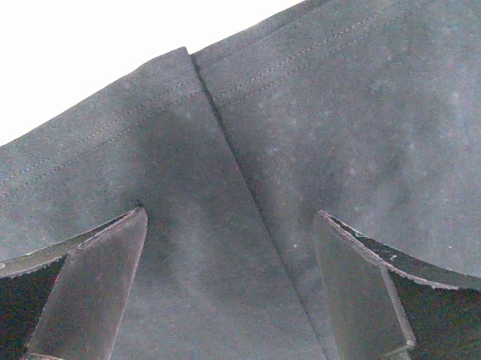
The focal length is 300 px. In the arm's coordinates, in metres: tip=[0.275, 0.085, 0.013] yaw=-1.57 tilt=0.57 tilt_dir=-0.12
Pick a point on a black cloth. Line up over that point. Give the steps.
Black cloth: at (338, 108)
Spot straight below the gripper: (227, 213)
Error right in the image ≈ 0.053 m
Error up in the image ≈ 0.054 m
Image right, in the arm's axes = (cos(yaw), sin(yaw)) = (cos(-1.57), sin(-1.57)) = (0.001, -1.000)
Image up, in the arm's axes = (-sin(yaw), cos(yaw)) = (1.000, 0.001)
Move = error right · image right + error up · image up = 0.053 · (0.001, -1.000) + 0.054 · (1.000, 0.001) = (0.054, -0.053) m
Goal = tip + move = (0.275, 0.085) + (0.054, -0.053) = (0.329, 0.032) m
Length of the move = √(0.054² + (-0.053)²) = 0.076 m
Lined up before the move (within 0.02 m)? 0.076 ≥ 0.02, so no
